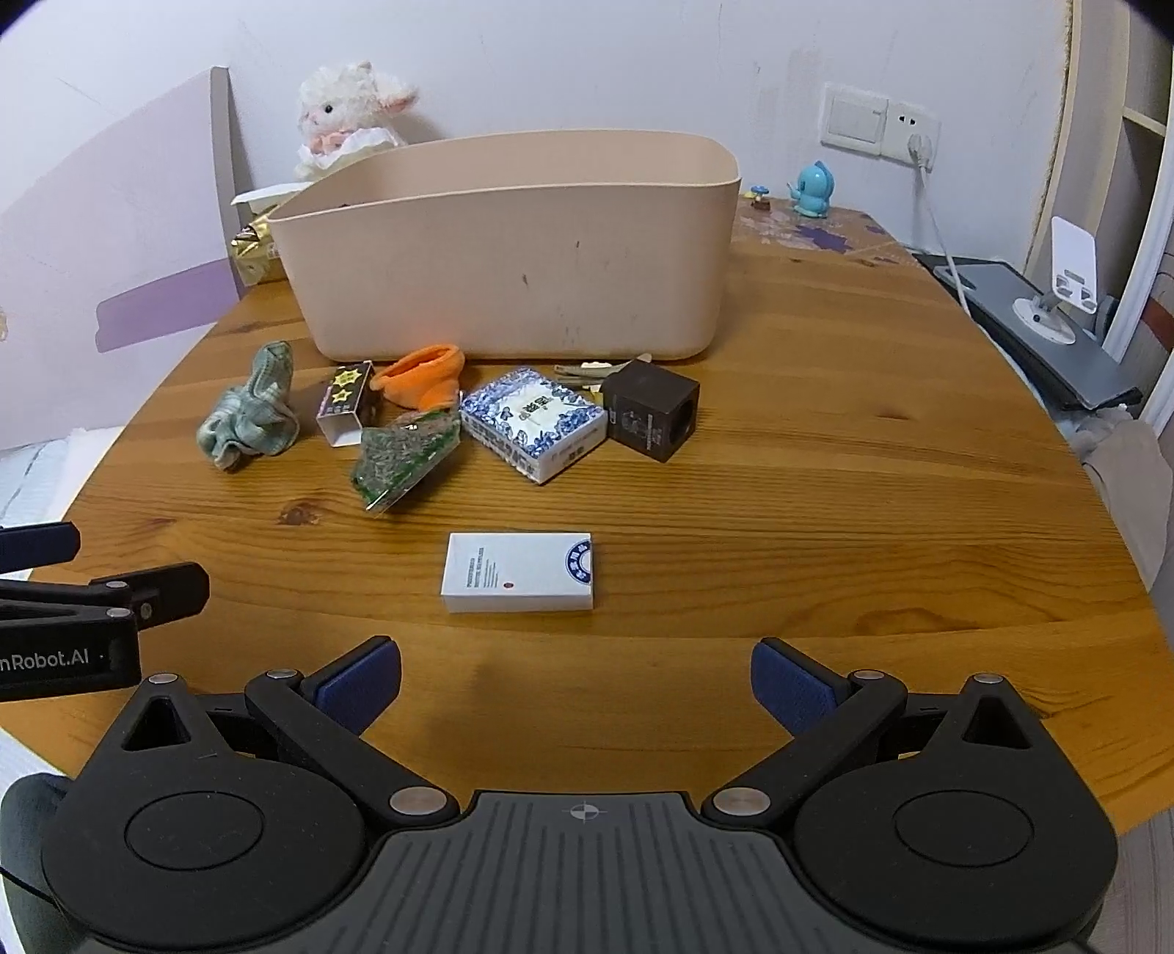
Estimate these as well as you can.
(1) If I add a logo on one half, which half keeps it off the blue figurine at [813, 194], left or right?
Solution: left
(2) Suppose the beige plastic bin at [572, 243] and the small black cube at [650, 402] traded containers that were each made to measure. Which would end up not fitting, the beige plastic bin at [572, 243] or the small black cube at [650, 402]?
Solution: the beige plastic bin
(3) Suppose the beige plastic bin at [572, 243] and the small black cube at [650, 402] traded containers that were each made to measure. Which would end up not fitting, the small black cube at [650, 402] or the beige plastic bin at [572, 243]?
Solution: the beige plastic bin
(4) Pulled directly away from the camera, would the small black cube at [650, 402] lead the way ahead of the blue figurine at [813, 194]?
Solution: no
